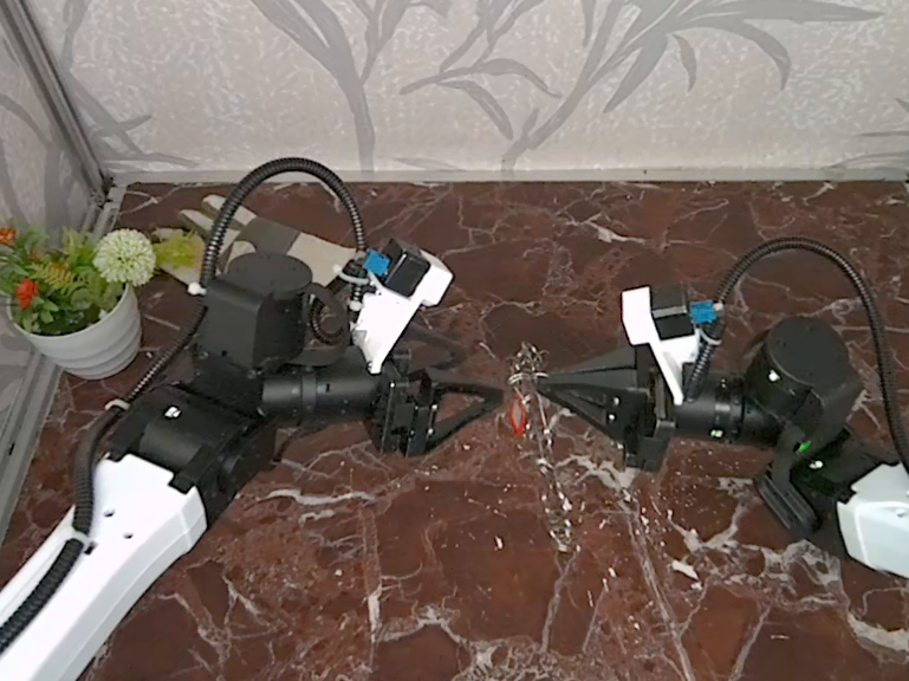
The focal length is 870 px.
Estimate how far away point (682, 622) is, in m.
0.85
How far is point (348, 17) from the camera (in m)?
1.09
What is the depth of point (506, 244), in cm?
117.1
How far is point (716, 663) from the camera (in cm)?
82.8
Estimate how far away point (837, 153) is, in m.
1.27
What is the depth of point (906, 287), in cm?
112.4
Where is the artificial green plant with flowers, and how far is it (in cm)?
(60, 280), 88.4 cm
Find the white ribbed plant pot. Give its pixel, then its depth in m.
(98, 350), 0.974 m
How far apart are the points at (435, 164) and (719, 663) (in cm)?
74.0
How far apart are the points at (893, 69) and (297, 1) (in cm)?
78.3
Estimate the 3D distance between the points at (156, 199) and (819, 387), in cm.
94.4
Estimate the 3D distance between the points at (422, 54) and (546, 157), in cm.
24.9
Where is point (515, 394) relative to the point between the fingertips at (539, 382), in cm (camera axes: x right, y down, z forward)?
-1.9, 1.1, 0.6
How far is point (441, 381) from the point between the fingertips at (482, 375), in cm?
8.3
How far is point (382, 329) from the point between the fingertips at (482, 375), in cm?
11.1
